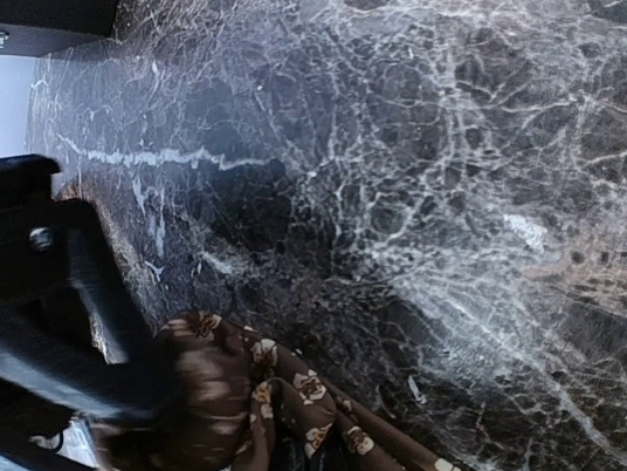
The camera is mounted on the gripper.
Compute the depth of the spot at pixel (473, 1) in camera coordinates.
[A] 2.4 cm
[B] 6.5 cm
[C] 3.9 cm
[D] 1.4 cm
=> B
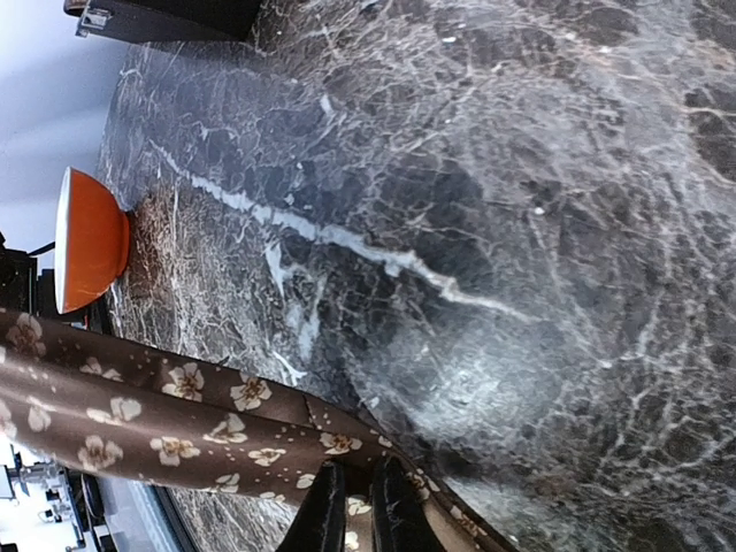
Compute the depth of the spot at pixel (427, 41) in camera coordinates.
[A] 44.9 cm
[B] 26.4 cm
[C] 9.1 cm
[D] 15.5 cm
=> C
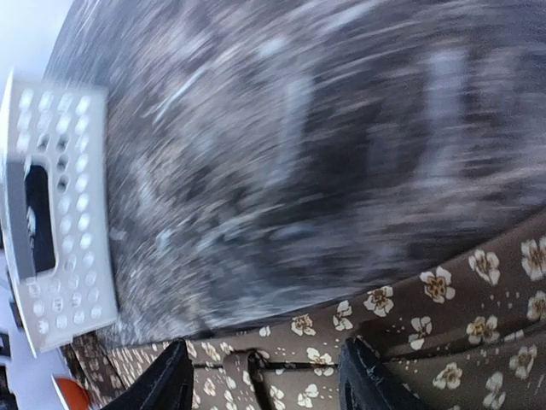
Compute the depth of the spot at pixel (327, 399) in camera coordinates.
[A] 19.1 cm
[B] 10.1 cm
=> B
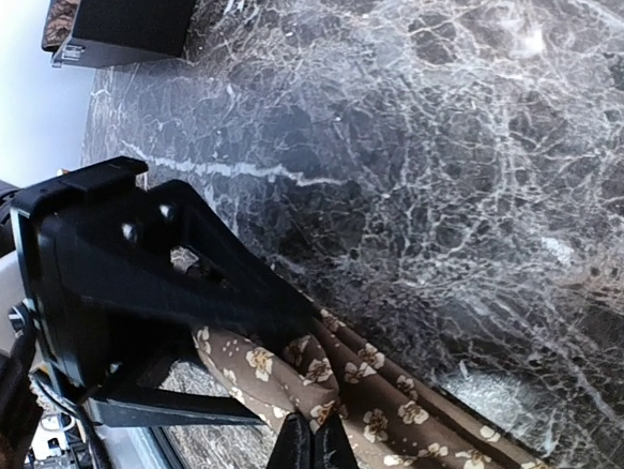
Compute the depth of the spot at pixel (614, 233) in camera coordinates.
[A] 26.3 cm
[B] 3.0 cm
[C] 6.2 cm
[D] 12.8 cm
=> C
